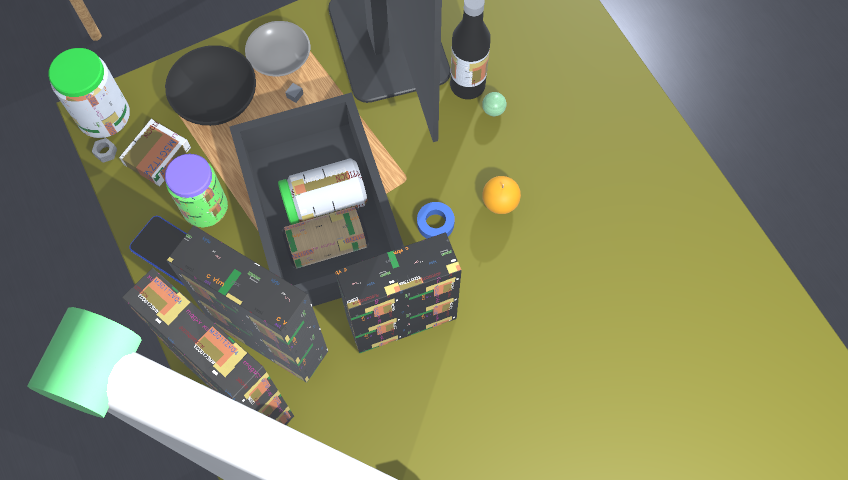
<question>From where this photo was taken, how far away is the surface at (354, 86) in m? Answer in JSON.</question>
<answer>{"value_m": 1.59}</answer>
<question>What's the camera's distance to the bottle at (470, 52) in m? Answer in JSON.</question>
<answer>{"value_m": 1.47}</answer>
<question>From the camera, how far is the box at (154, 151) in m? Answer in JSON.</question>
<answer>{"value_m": 1.53}</answer>
